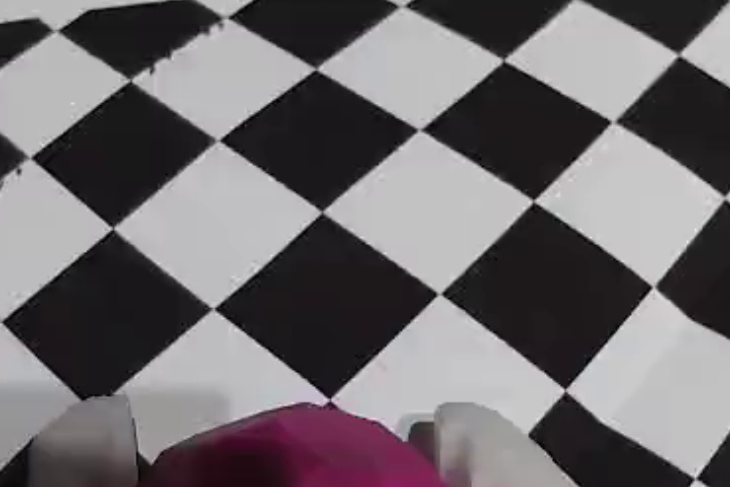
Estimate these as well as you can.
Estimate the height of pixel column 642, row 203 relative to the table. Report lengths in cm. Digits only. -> 0.0
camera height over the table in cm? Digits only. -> 11.3
